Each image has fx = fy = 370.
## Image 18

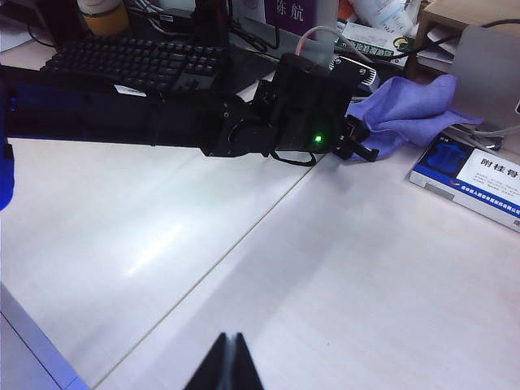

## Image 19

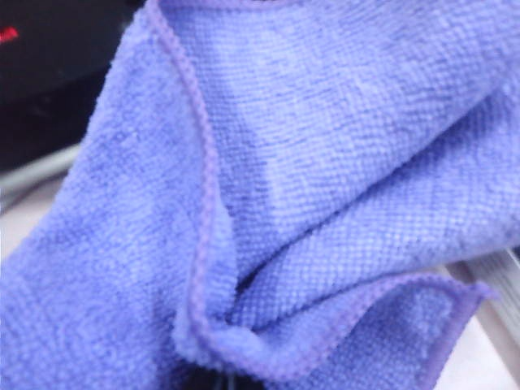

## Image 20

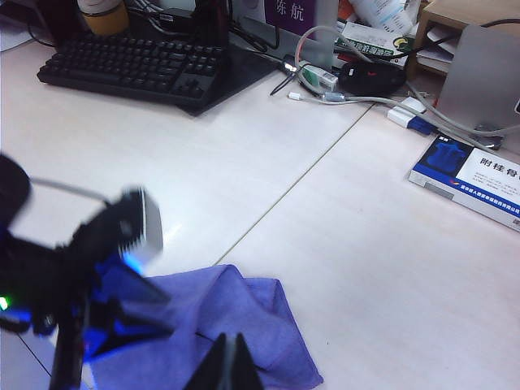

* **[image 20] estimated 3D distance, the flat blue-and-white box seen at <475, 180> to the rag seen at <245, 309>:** 353 mm.
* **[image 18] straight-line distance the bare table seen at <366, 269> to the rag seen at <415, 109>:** 255 mm.
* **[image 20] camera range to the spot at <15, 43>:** 853 mm.
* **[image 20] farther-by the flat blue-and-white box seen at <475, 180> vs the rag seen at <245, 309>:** 106 mm.
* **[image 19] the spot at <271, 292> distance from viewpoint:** 92 mm.
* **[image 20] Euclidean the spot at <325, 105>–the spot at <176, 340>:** 464 mm.
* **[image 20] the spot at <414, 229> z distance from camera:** 483 mm.
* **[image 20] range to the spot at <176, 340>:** 370 mm.
